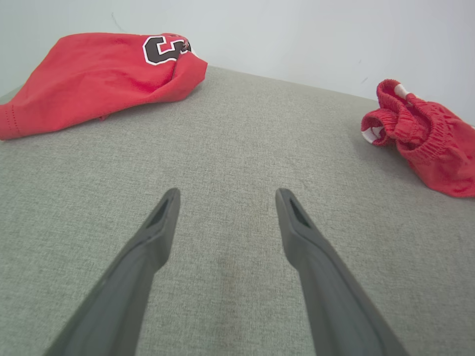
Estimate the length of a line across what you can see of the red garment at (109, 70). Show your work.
Real size ~ 18.5 cm
Opposite edges: (16, 94), (191, 51)
Apparent size = sqrt((191 - 16)**2 + (94 - 51)**2) = 180 px
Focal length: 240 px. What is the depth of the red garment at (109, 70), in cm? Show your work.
Distance from the camera = focal length * real size / apparent size = 240 * 18.5 / 180 = 24.7 cm
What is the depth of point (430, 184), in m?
0.223
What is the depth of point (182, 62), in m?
0.271
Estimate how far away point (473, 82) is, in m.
0.532
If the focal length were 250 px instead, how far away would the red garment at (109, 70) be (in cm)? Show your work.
Distance from the camera = focal length * real size / apparent size = 250 * 18.5 / 180 = 25.7 cm
